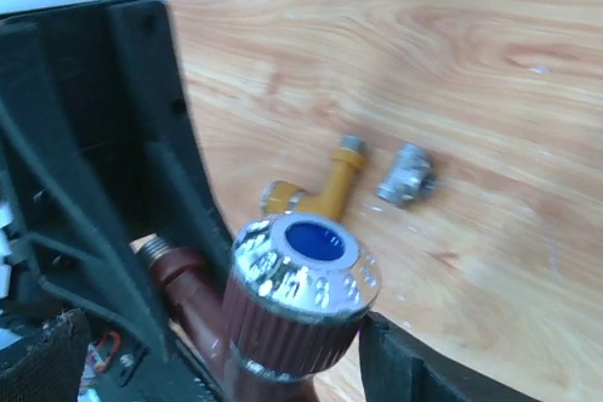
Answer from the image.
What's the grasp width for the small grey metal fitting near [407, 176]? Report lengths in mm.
Approximately 35 mm
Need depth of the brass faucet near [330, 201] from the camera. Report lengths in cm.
Approximately 44.4 cm
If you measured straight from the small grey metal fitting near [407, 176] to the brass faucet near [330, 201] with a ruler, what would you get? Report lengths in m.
Approximately 0.072 m
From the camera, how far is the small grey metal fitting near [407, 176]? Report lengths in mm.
Approximately 393 mm
